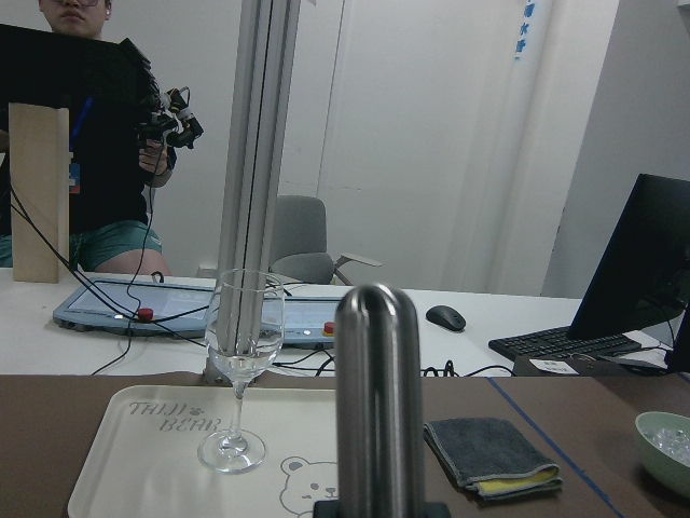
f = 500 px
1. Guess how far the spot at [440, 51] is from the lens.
From the lens, the spot at [440, 51] is about 2743mm away.
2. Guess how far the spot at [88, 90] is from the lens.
From the lens, the spot at [88, 90] is about 1104mm away.
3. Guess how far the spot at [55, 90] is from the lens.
From the lens, the spot at [55, 90] is about 1077mm away.
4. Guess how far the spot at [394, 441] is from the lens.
From the lens, the spot at [394, 441] is about 114mm away.
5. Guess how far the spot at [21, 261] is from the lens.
From the lens, the spot at [21, 261] is about 1148mm away.
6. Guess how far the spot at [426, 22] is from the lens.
From the lens, the spot at [426, 22] is about 2690mm away.
